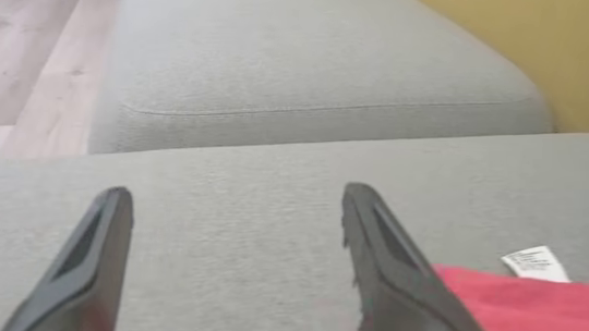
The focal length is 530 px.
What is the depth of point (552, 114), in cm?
67.7
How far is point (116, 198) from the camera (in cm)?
9.9
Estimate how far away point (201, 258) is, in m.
0.31
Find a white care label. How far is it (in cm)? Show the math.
Pixel: (536, 265)
Edge pixels: (505, 264), (561, 264)
Size in pixels = 561 − 505 = 56 px
Physical size ≈ 3.1 cm
Depth = focal length × physical size ÷ size in pixels = 530 × 3.1 ÷ 56 = 29.3 cm
